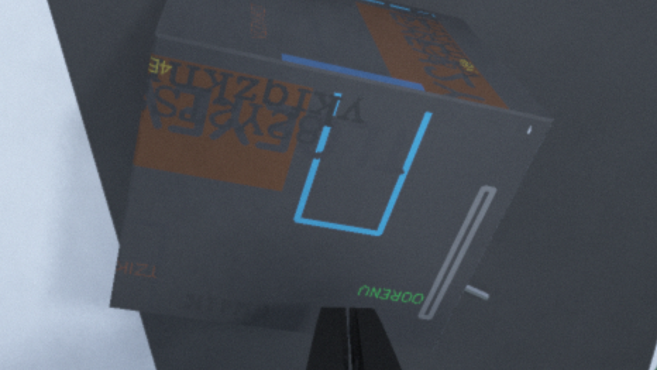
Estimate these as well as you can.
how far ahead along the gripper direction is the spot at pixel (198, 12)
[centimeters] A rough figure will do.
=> about 3 cm
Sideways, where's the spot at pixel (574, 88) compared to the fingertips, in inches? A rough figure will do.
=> right by 4 in
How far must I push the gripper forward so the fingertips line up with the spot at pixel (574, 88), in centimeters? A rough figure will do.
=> about 12 cm
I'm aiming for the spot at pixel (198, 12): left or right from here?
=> left
